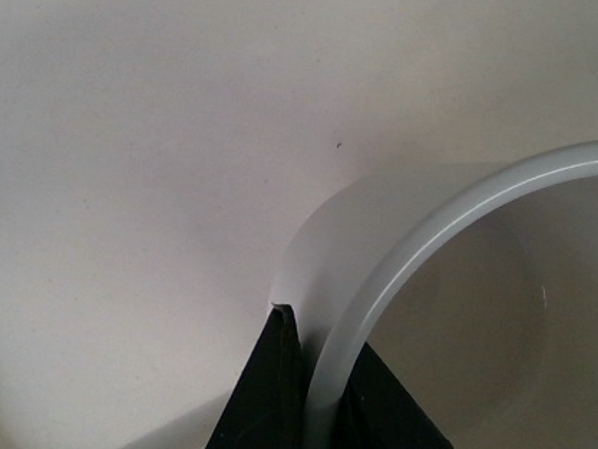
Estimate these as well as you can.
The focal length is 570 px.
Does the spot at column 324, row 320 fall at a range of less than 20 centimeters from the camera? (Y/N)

Y

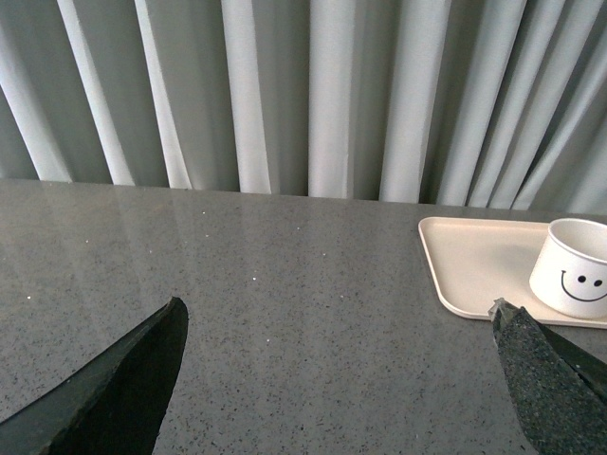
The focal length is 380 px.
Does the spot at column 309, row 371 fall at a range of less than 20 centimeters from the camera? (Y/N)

N

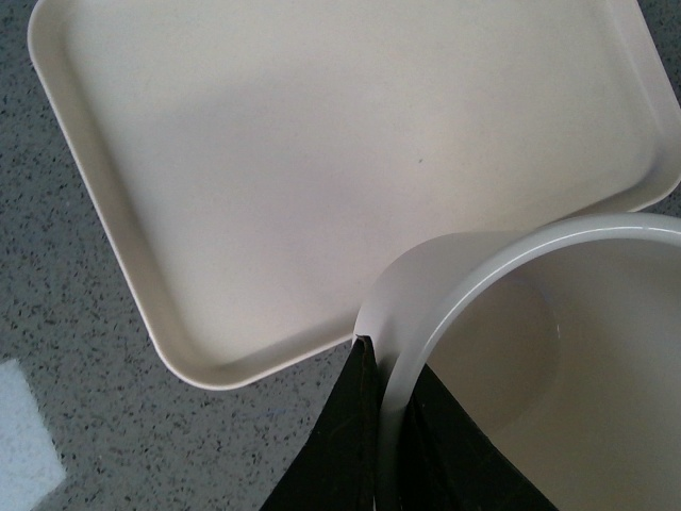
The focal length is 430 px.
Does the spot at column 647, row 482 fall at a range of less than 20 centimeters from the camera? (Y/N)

Y

